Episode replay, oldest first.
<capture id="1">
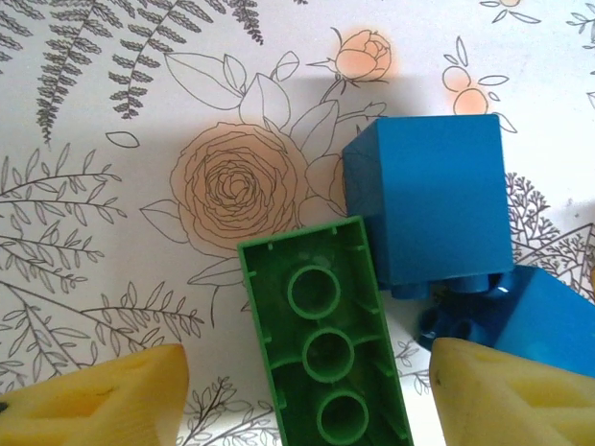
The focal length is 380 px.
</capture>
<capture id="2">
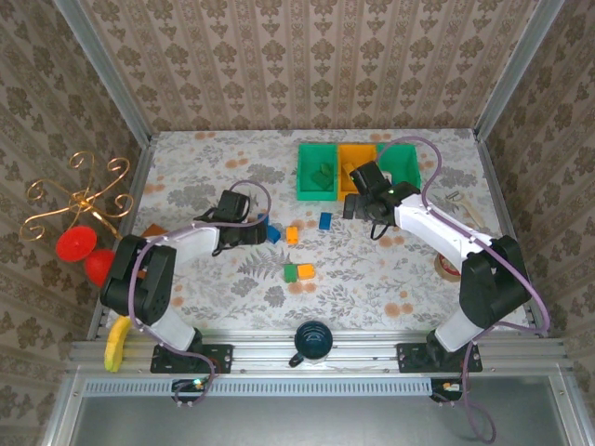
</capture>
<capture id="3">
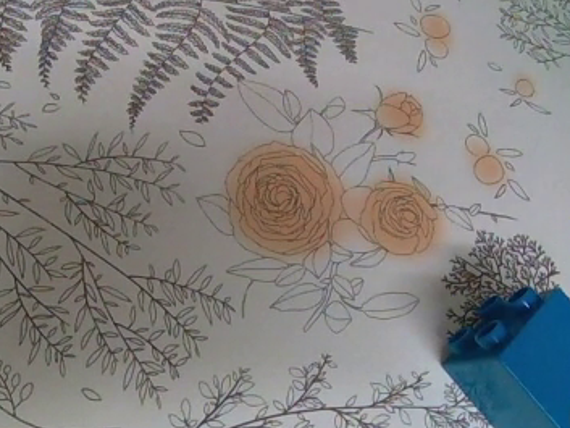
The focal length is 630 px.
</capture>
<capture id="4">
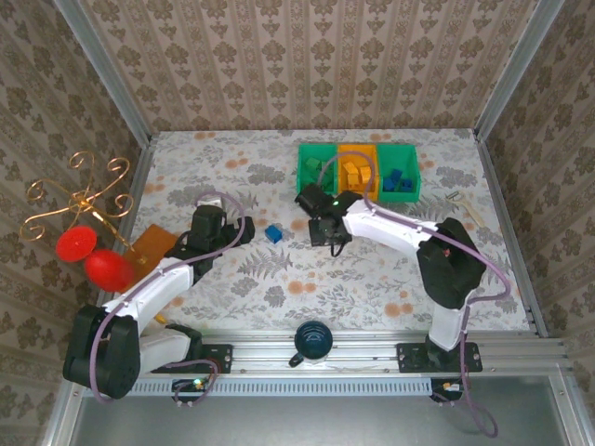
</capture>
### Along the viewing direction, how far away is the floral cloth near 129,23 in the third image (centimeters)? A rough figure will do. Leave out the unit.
21

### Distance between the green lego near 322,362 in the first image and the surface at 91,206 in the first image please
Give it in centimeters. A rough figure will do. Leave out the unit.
8

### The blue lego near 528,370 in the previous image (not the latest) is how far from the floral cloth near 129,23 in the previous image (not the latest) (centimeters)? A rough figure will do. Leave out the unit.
17

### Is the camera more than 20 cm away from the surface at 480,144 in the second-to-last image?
Yep

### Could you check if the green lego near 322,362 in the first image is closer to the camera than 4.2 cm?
Nope

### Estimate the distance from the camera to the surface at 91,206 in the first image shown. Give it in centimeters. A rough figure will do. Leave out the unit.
11

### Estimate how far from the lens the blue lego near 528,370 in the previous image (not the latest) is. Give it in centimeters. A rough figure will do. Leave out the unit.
18

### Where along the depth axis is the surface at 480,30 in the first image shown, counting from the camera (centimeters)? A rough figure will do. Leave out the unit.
12

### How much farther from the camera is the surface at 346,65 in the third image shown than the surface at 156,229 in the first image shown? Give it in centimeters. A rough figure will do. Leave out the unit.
12

